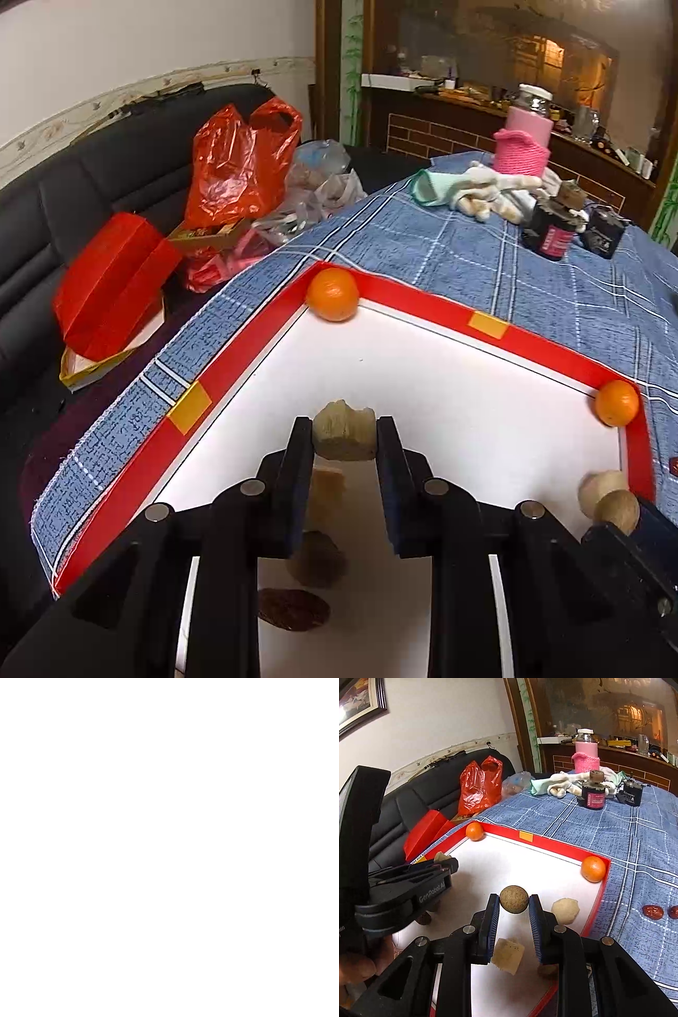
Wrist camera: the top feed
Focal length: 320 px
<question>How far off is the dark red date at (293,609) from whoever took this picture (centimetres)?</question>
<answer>about 9.1cm</answer>
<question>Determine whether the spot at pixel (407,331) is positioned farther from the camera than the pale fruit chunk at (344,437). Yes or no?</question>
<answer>yes</answer>
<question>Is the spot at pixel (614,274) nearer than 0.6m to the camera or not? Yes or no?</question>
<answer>yes</answer>
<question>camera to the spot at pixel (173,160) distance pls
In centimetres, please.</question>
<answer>about 82.1cm</answer>
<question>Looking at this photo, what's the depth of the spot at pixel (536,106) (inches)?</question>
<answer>about 11.3in</answer>
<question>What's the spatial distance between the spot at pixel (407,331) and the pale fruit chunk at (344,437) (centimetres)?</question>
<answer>about 12.5cm</answer>
